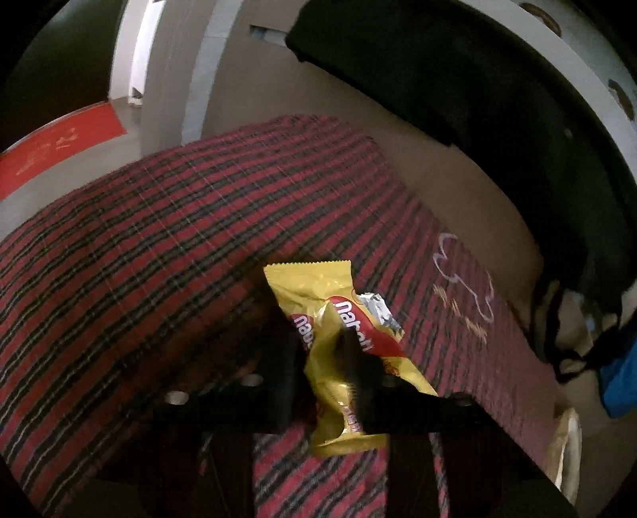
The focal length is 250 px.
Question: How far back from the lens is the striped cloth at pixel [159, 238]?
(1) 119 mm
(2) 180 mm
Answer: (1) 119 mm

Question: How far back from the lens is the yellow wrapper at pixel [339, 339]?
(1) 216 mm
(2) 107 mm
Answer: (2) 107 mm

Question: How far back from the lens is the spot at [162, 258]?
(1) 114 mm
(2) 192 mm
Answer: (1) 114 mm

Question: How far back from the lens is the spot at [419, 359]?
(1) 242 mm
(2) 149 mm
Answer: (2) 149 mm

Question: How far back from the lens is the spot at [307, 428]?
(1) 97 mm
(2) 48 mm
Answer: (1) 97 mm

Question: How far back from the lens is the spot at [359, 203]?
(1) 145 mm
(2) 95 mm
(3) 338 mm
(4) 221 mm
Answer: (4) 221 mm

